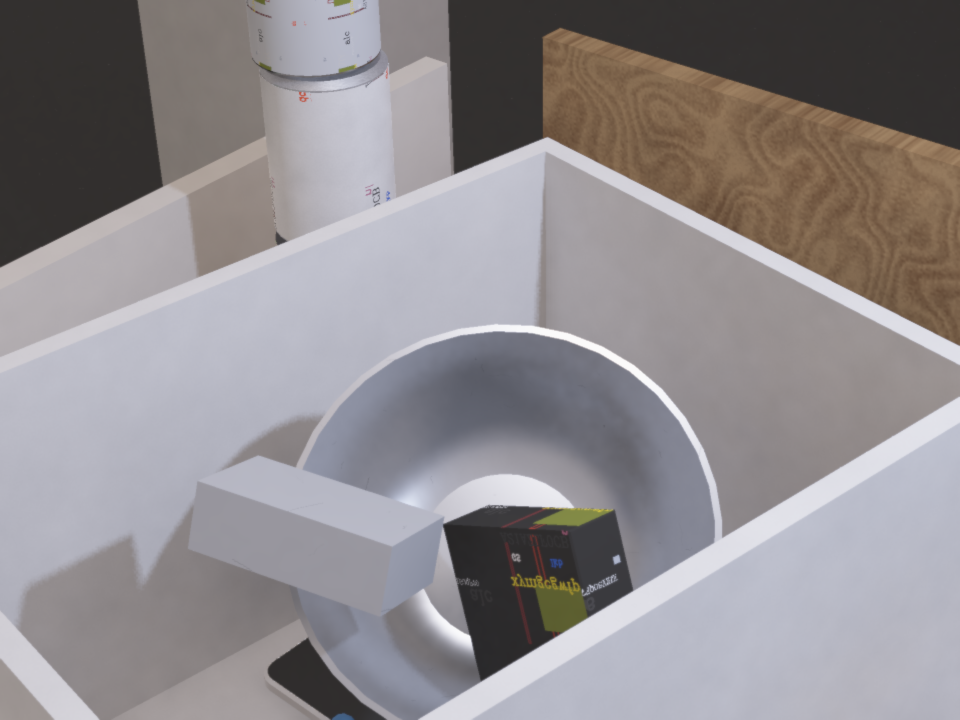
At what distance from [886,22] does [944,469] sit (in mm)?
2872

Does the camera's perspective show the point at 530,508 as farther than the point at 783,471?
No

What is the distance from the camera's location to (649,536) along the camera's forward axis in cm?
80.9

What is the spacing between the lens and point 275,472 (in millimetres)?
762

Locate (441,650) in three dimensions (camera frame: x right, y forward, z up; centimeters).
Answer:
(-1.7, 80.5, -13.0)

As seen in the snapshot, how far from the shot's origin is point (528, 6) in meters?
3.553

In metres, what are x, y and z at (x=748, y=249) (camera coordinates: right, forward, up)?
(0.125, 0.833, 0.051)

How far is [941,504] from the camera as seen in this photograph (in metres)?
0.736

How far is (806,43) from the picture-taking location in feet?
11.069

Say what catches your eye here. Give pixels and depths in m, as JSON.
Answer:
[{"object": "can", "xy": [328, 147], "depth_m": 1.016}]

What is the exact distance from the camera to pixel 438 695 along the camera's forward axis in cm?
78.2

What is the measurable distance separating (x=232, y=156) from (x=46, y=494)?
409mm

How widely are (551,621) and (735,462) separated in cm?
19.4

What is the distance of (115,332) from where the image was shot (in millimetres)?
792

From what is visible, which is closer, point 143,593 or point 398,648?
point 398,648

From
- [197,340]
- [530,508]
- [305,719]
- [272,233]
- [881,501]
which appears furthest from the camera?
[272,233]

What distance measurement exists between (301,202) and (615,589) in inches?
15.61

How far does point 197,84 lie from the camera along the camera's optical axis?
2.041 m
